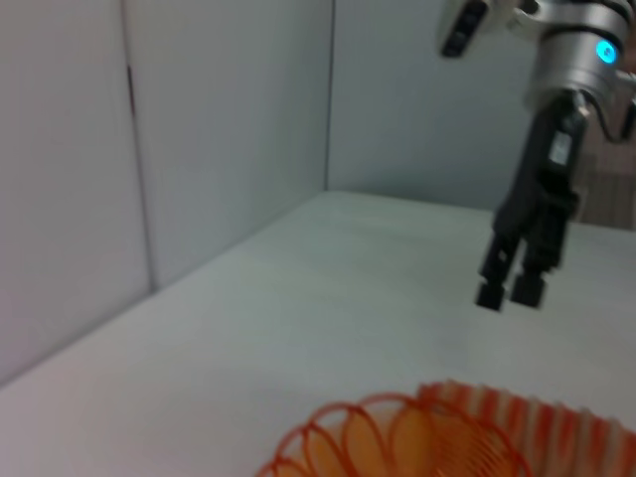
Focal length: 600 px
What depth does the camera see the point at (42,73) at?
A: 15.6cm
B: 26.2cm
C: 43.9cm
C
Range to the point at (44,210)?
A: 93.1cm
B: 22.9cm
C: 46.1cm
C
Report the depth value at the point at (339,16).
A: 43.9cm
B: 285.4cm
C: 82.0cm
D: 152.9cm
C
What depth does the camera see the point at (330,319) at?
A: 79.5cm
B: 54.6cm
B
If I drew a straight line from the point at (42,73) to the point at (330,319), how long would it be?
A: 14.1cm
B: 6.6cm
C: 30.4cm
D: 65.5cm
C
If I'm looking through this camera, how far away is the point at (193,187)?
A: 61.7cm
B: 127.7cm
A
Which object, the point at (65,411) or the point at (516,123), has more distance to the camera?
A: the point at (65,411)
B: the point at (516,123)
B
